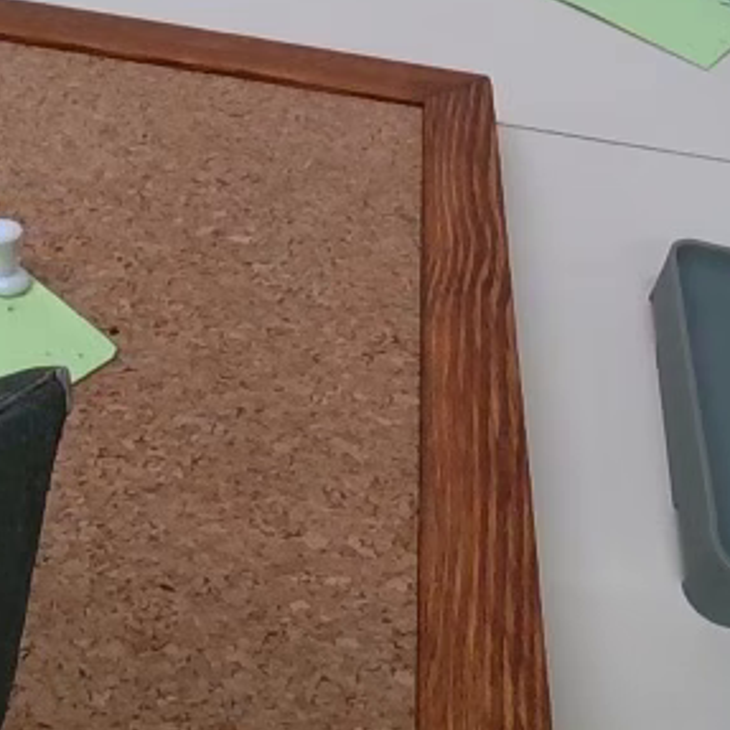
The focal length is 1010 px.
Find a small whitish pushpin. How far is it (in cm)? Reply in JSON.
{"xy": [6, 281], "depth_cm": 17.9}
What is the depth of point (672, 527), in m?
0.173
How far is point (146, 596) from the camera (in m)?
0.138
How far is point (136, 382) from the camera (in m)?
0.168
